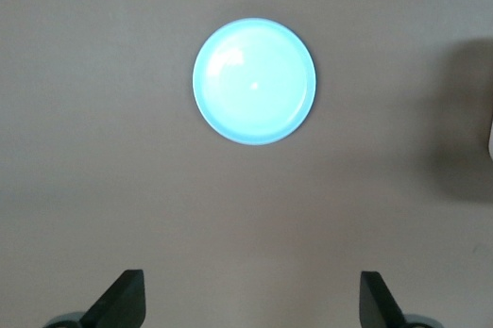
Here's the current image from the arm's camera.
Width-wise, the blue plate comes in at 18.5 cm.
